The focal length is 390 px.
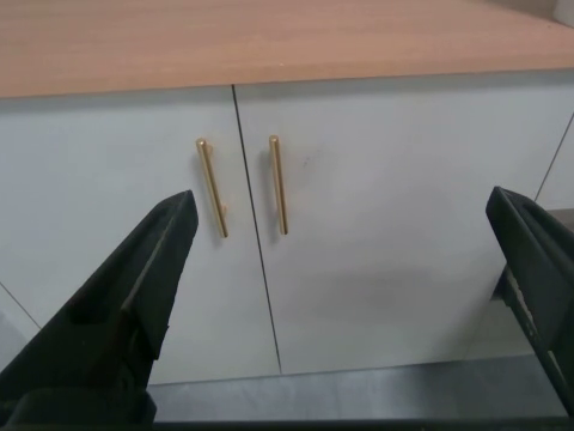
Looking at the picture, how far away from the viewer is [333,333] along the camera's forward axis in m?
0.634

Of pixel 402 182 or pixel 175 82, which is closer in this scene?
pixel 175 82

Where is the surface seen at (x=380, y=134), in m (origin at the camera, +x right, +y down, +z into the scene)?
(0.097, -0.084, 0.397)

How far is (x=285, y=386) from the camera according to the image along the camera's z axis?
2.815ft

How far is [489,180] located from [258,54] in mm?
298

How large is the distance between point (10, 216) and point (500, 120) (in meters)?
0.536

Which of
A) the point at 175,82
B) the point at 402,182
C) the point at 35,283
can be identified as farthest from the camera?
the point at 35,283

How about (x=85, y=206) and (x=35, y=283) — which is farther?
(x=35, y=283)

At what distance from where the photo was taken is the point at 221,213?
0.432m

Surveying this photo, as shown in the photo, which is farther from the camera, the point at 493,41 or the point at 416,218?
the point at 416,218

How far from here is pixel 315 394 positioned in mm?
840

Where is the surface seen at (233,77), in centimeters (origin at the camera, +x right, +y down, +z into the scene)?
(-4.6, -12.2, 34.8)

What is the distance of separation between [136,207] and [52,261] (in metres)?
0.142

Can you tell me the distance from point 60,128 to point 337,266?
0.350 m

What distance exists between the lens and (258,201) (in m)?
0.442

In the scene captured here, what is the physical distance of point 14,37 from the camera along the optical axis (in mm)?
466

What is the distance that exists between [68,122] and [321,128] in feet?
0.780

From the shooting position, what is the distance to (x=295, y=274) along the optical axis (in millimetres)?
529

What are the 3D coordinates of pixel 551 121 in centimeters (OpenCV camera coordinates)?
(28.6, -10.2, 39.7)

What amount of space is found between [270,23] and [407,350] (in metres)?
0.580

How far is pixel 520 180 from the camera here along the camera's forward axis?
447mm

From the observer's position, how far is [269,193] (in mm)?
436

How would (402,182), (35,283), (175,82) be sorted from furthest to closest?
1. (35,283)
2. (402,182)
3. (175,82)
